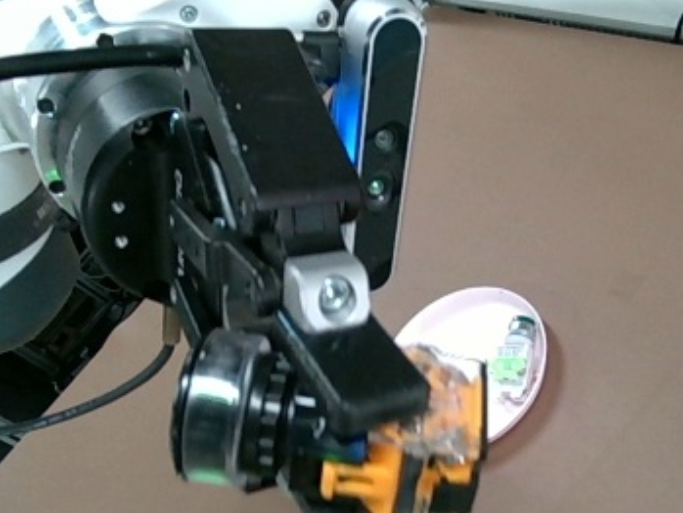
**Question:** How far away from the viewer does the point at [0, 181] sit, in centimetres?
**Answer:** approx. 29.9 centimetres

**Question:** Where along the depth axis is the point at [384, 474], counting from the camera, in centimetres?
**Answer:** approx. 18.3 centimetres

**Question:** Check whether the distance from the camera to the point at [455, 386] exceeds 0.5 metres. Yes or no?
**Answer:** no

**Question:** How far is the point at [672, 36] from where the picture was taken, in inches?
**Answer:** approx. 34.4 inches

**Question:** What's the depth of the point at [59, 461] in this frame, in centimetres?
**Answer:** approx. 106.1 centimetres

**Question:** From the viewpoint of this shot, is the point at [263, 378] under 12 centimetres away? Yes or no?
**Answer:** no

